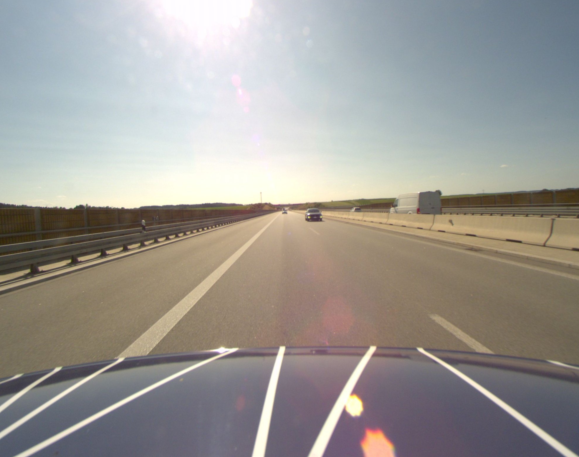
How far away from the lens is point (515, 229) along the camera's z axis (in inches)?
356

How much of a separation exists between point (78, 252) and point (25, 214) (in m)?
1.86

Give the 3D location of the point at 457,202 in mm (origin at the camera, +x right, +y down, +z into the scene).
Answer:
(10990, -1751, 17852)

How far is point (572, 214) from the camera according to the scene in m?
20.0

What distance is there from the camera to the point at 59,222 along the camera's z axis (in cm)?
901

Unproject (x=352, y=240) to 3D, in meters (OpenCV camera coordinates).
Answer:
(3.04, 0.56, 13.26)

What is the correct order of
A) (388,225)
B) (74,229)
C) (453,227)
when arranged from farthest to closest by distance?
(388,225) → (453,227) → (74,229)

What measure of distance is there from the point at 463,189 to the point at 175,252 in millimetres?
17944

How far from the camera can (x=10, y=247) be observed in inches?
289

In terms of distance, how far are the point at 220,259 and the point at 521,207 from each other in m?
29.4

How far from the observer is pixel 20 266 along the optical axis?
626 centimetres

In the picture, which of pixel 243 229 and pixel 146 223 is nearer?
pixel 146 223

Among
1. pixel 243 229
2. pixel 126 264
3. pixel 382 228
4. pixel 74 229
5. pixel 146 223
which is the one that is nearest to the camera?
pixel 126 264

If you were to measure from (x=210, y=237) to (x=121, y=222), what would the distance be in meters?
5.42

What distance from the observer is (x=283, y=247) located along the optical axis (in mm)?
11875

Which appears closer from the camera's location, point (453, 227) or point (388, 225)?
point (453, 227)

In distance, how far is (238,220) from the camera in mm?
37528

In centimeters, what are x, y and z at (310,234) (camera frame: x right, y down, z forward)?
(128, 34, 1682)

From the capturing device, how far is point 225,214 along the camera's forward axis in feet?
113

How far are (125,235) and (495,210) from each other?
1330 inches

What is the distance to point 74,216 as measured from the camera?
9.61 metres

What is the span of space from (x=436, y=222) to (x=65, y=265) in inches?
611

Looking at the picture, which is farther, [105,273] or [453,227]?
[453,227]
